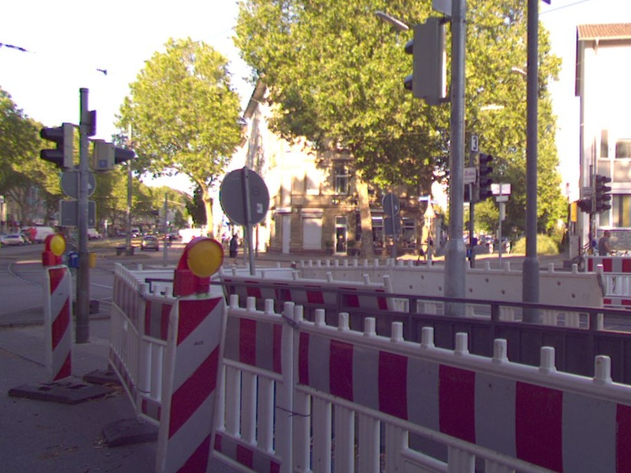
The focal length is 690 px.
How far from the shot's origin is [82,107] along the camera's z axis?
32.0 feet

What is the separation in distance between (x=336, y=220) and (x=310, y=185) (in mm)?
3355

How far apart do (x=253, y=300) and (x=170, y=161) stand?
2471 inches

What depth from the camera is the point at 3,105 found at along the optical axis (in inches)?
3012

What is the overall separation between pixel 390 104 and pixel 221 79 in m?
33.9

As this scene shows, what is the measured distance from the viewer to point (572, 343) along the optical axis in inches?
372

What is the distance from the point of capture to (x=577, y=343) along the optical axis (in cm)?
947

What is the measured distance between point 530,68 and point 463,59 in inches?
23.0

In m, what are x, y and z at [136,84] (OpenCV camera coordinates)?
(-17.11, -14.54, 71.19)

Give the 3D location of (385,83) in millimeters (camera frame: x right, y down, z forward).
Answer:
(3473, -7345, 33855)

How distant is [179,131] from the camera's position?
63856 mm

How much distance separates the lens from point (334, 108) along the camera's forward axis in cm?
3489

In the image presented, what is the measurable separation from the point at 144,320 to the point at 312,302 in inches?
50.6

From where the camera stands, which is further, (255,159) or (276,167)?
(255,159)

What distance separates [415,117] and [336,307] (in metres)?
30.8

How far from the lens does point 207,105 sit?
2349 inches

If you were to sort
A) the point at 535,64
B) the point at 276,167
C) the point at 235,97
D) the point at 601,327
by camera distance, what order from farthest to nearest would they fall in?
1. the point at 235,97
2. the point at 276,167
3. the point at 601,327
4. the point at 535,64

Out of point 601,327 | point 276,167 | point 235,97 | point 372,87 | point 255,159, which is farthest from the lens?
point 255,159

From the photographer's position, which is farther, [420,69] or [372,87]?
[372,87]

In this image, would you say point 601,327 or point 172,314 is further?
point 601,327

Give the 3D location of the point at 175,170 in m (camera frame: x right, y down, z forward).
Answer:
(-12.44, -5.85, 66.03)

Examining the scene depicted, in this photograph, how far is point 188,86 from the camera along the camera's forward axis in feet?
197

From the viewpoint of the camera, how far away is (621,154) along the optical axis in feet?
132
